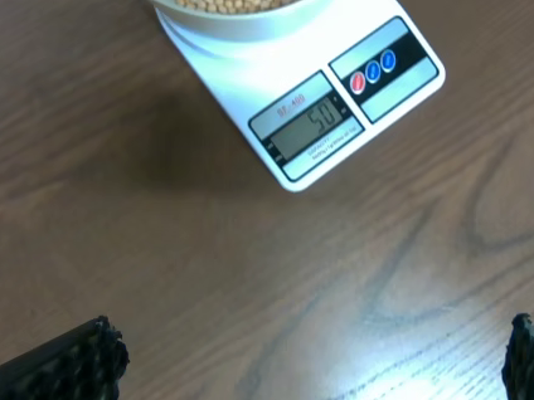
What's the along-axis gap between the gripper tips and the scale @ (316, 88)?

23.2 cm.

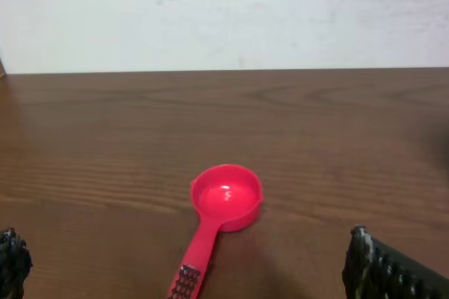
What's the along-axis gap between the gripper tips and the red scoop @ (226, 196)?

19.6 cm.

